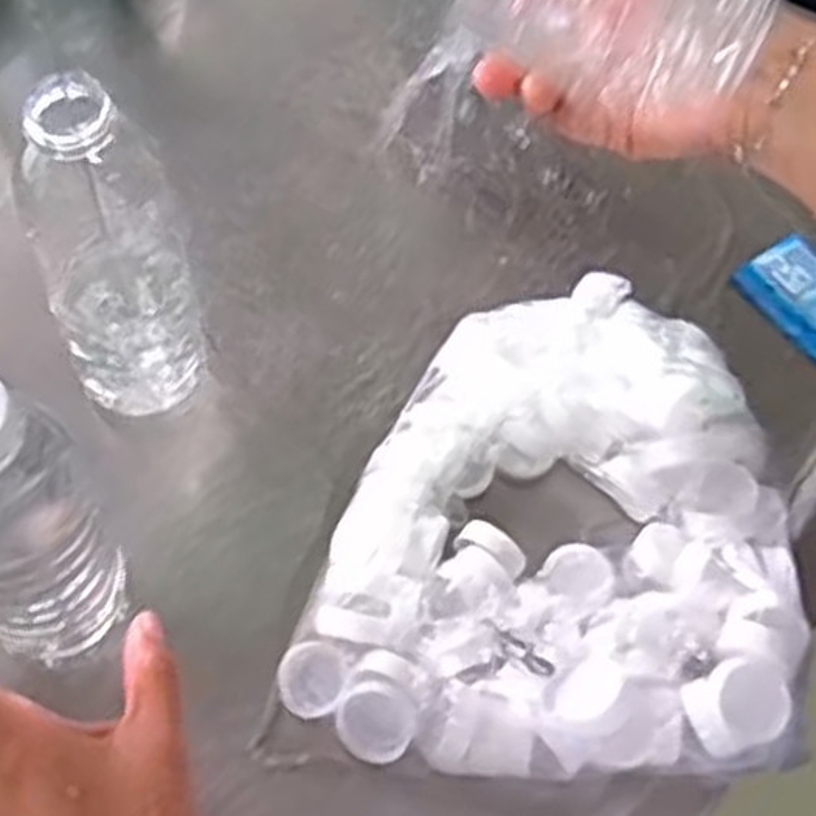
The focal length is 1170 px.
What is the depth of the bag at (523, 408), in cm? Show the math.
Opposite edges: (292, 637), (811, 637)
True size ≈ 23.2 cm
Size in pixels = 811 − 292 = 519 px
Depth = focal length × true size ÷ size in pixels = 1170 × 23.2 ÷ 519 = 52.3 cm
